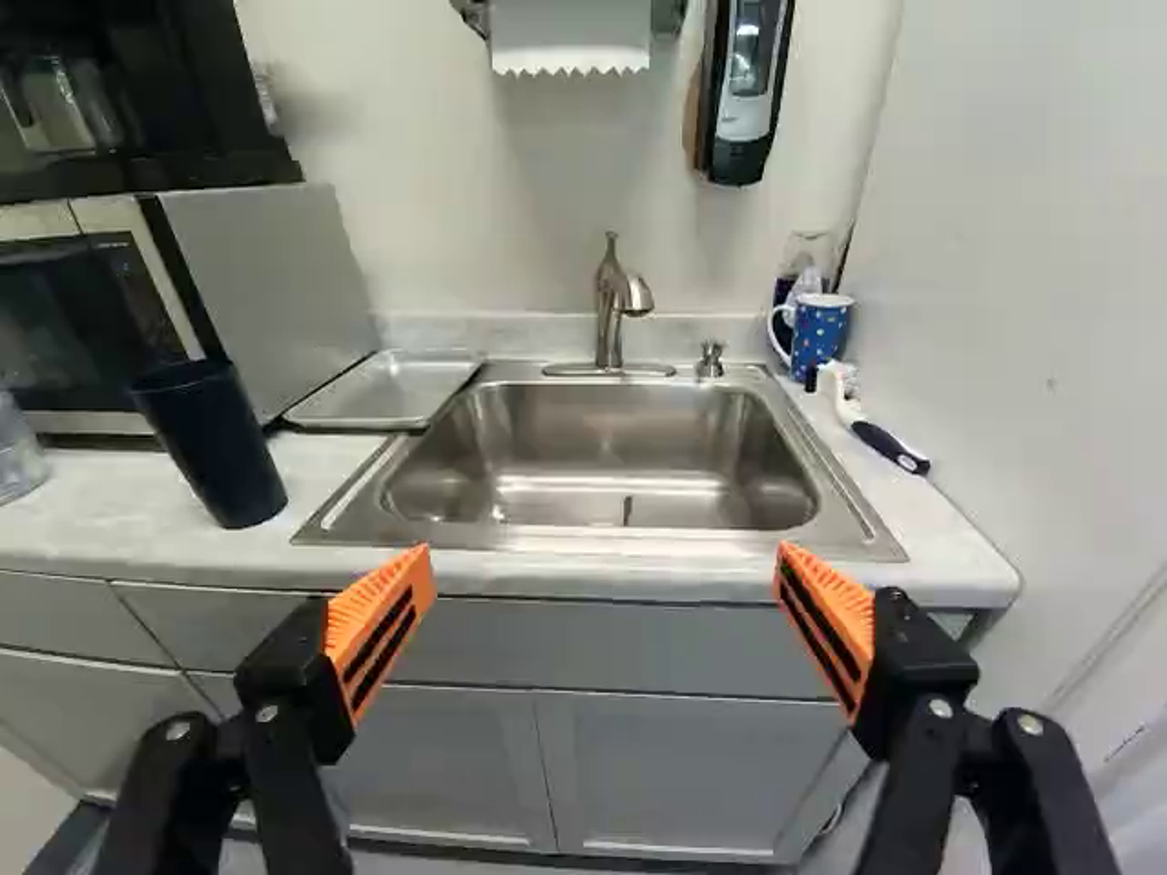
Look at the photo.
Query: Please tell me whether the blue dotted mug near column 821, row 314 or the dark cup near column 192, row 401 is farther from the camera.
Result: The blue dotted mug
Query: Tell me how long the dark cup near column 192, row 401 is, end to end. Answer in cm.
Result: 17.4 cm
